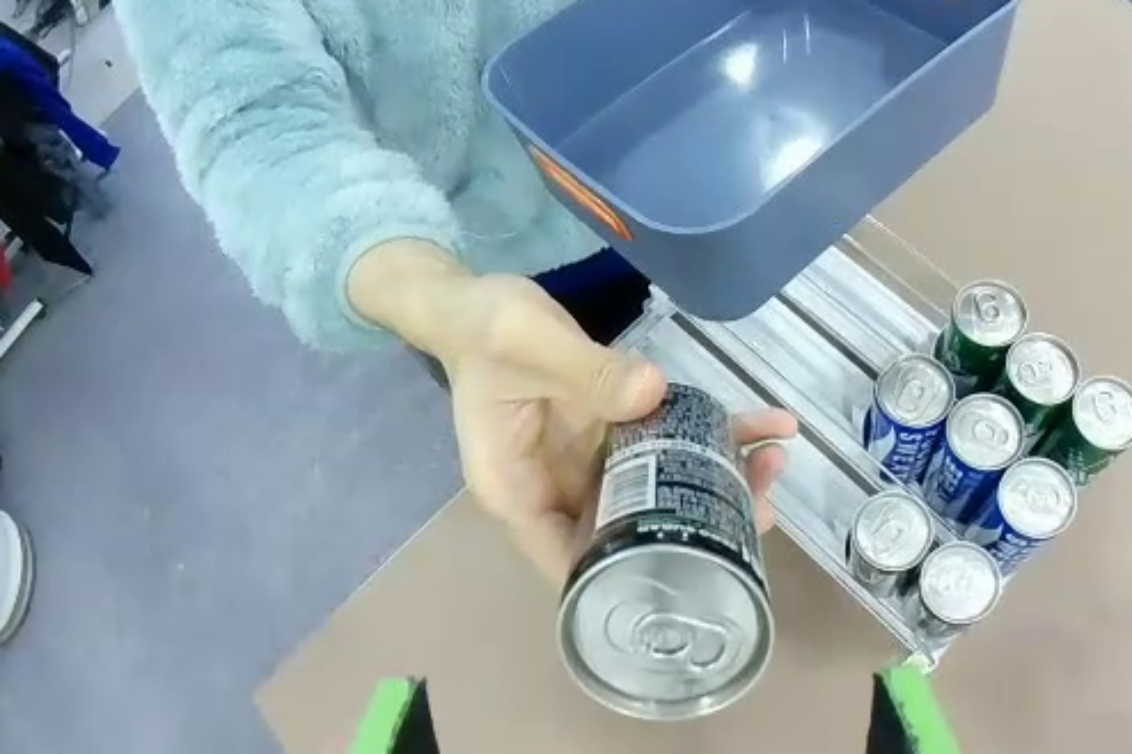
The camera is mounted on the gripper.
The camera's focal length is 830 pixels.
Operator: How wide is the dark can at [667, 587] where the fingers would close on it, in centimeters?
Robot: 4.8 centimeters
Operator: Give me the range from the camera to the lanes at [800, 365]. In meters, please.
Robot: 0.680 meters
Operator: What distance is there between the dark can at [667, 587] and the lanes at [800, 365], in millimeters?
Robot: 513 millimeters
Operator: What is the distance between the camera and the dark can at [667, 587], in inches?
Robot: 7.5 inches
